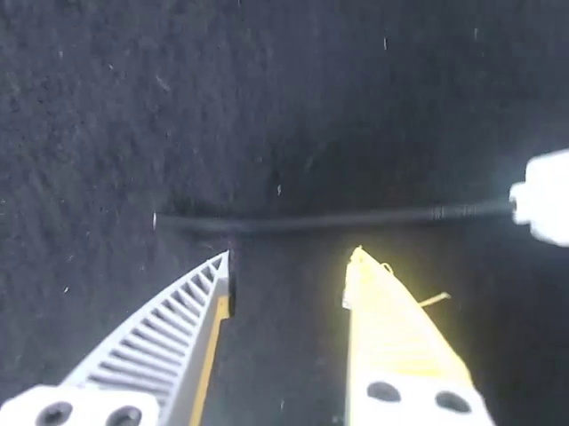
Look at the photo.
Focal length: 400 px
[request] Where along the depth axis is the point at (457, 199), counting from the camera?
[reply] About 150mm from the camera.
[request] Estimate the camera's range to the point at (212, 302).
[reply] Somewhere near 102mm.
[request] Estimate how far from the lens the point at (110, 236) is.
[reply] The camera is 154mm from the point at (110, 236).
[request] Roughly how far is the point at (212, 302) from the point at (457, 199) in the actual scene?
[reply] The distance is about 100mm.
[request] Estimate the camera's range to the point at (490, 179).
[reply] About 149mm from the camera.
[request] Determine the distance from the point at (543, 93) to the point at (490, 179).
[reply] They're about 36mm apart.
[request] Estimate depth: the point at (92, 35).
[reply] It's 149mm away.
